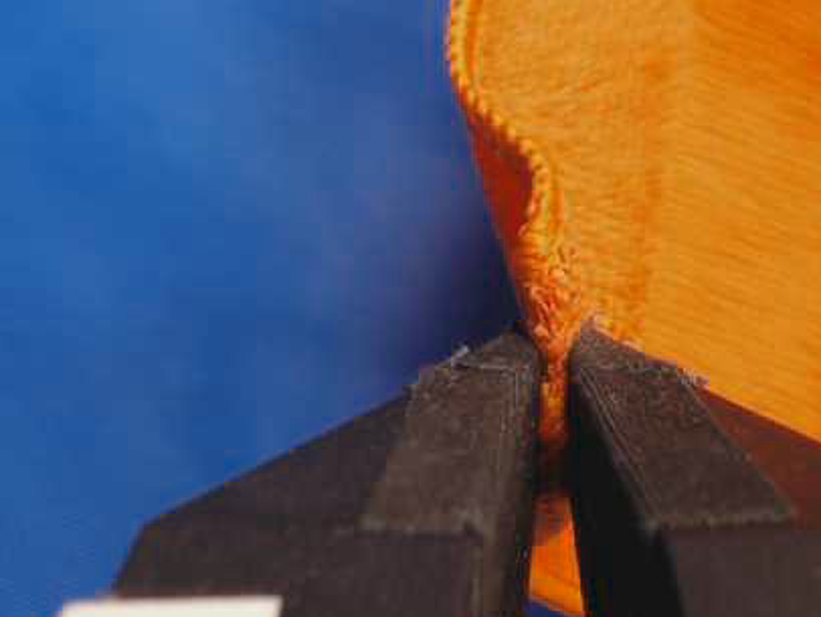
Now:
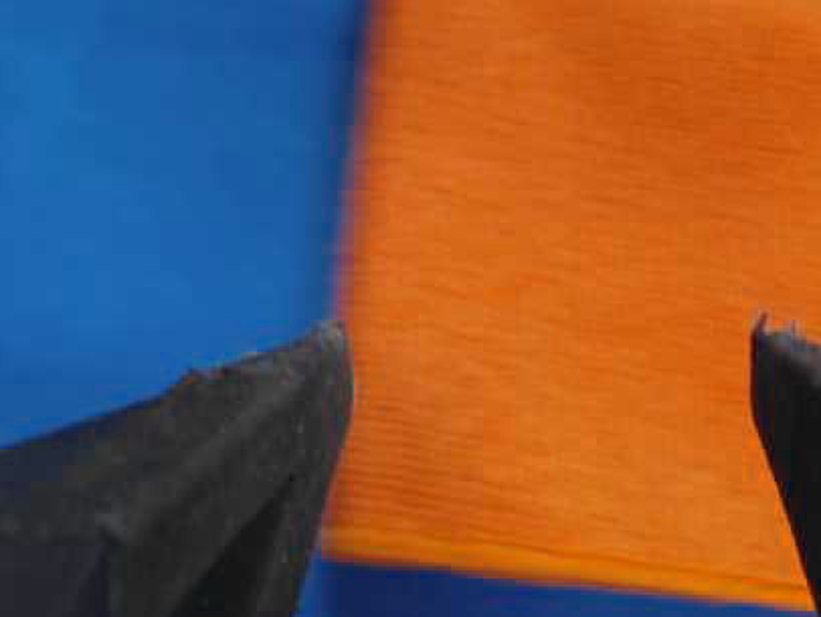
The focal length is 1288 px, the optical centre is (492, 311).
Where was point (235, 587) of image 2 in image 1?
on the gripper
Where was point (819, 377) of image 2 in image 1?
on the gripper
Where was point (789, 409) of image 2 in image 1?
on the gripper
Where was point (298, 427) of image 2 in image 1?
on the gripper
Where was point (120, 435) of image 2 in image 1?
on the gripper
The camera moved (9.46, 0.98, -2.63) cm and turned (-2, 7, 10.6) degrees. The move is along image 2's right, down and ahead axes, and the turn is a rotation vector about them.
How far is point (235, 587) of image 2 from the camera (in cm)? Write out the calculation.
In image 1: it moves with the camera, so can't triangulate
Estimated depth ≈ 12.1 cm
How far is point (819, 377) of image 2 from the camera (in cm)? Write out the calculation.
In image 1: it moves with the camera, so can't triangulate
Estimated depth ≈ 12.6 cm
